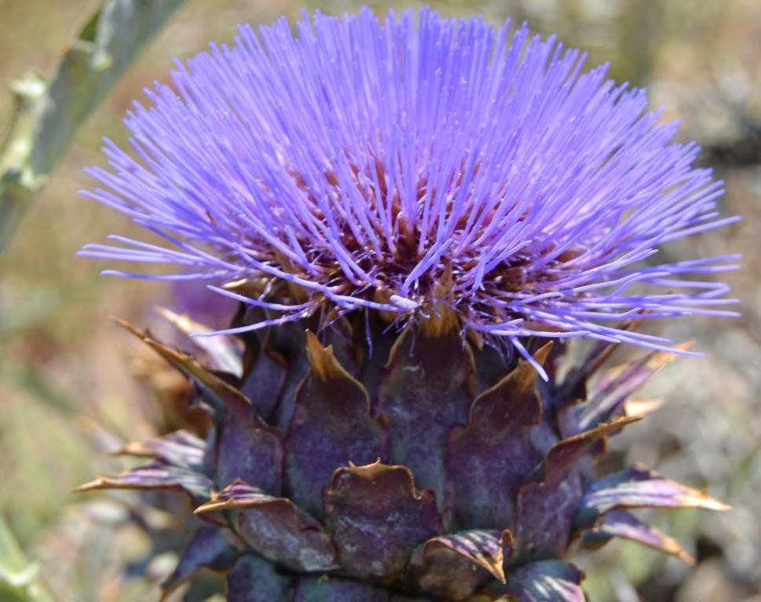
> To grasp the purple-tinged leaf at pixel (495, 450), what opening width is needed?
1.0cm
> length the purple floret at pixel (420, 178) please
7.1cm
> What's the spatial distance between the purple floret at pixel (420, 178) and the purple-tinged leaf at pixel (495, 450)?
3.1cm
